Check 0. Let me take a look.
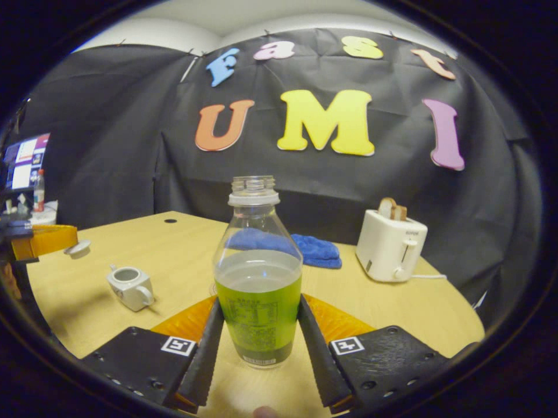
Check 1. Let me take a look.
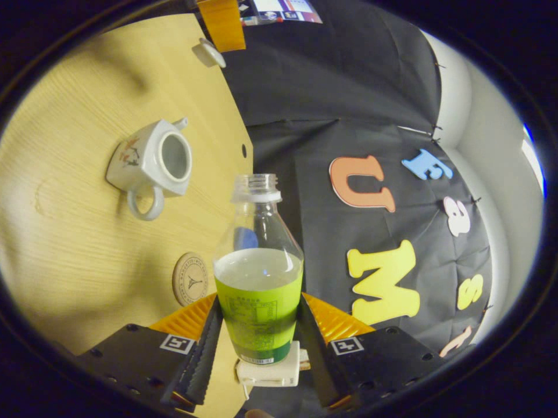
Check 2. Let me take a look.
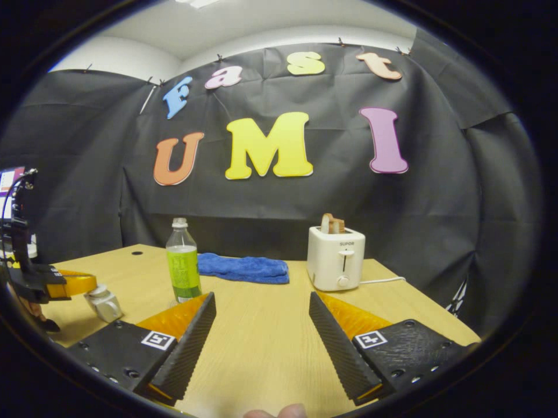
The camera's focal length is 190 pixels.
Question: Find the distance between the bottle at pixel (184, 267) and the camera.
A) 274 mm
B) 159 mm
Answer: A

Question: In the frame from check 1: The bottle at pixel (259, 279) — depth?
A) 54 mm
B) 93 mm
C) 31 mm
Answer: B

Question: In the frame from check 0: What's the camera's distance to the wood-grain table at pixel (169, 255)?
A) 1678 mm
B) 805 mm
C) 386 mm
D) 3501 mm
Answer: C

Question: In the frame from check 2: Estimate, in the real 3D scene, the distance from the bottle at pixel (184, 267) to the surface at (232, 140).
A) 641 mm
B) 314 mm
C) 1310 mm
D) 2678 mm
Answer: A

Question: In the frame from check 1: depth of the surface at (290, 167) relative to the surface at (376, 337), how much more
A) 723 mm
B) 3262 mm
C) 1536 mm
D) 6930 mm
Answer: A

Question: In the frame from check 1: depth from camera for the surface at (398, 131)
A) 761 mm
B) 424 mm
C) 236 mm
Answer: A

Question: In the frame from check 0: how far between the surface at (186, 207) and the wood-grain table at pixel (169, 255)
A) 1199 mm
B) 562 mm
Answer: B

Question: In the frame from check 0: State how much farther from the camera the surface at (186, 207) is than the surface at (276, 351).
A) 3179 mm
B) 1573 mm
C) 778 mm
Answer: C

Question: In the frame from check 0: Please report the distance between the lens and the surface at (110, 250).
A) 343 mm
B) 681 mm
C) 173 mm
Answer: A

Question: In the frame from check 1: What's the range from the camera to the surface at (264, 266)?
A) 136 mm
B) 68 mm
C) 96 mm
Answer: C

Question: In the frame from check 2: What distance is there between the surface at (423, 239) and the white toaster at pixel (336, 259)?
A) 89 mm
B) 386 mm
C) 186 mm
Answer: B

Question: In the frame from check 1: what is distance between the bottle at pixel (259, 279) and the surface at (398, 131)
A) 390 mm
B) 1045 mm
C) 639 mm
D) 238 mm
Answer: B

